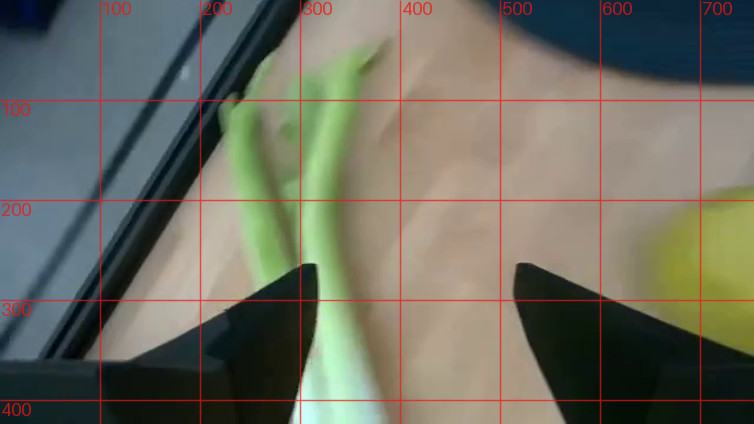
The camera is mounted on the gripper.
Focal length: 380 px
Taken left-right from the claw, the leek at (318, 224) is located 45 millimeters to the left.
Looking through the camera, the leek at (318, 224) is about 216 millimeters away.
